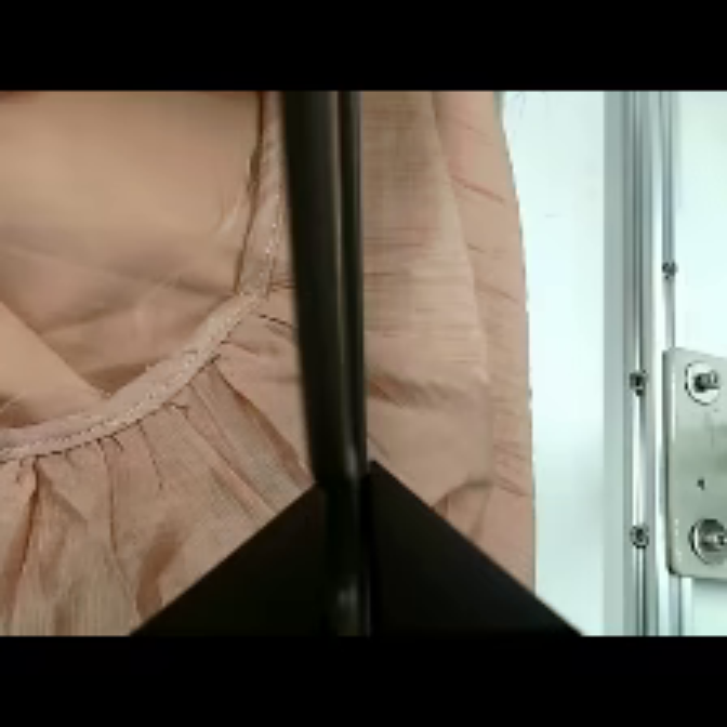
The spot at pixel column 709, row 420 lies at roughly 34.2 cm from the camera.
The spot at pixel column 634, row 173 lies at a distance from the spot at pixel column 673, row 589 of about 19.2 cm.
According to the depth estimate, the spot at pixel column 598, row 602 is 32.0 cm from the camera.
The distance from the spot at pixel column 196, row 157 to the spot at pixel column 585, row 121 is 20.8 cm.
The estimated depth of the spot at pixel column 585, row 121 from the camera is 36.7 cm.
